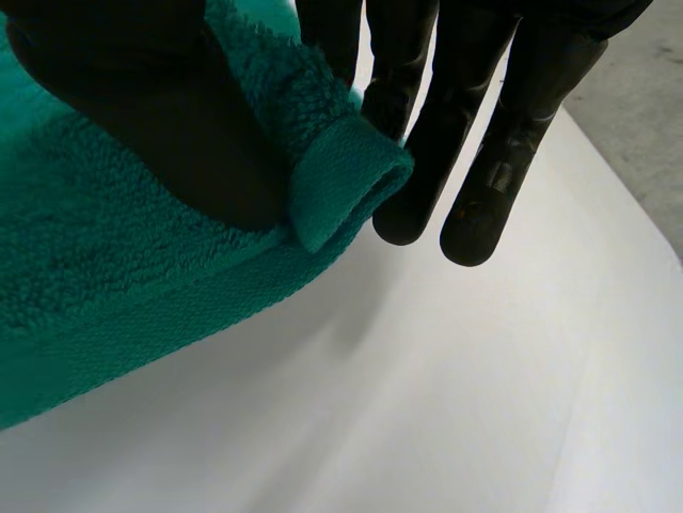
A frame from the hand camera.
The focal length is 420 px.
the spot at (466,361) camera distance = 0.219 metres
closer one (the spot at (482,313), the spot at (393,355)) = the spot at (393,355)
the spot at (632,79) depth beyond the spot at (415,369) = 0.280 metres
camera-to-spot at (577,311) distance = 0.306 metres
